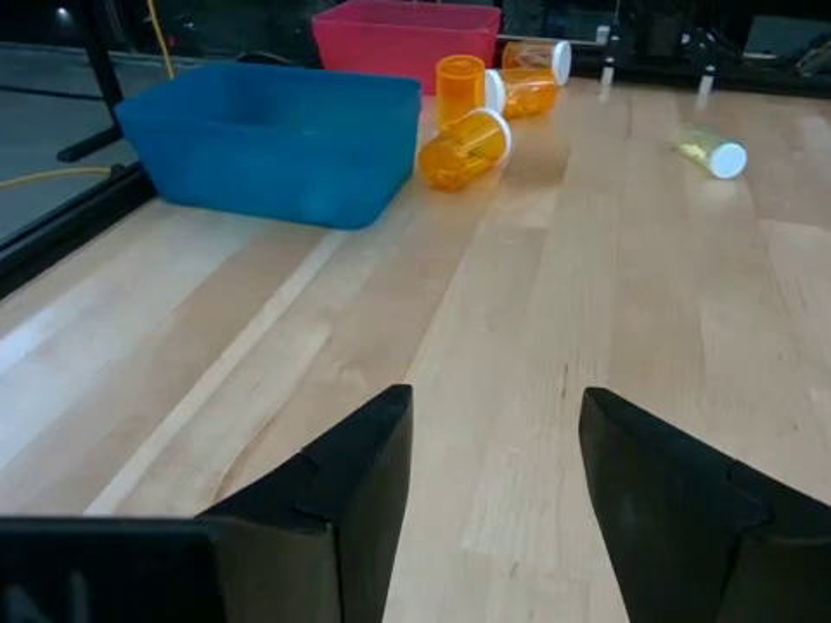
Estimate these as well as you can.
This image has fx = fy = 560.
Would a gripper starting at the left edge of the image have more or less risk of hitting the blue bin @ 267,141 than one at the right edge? more
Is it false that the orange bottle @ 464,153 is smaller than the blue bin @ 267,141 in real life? no
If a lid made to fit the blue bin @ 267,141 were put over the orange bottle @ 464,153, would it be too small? no
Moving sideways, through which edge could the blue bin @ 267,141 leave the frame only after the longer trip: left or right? right
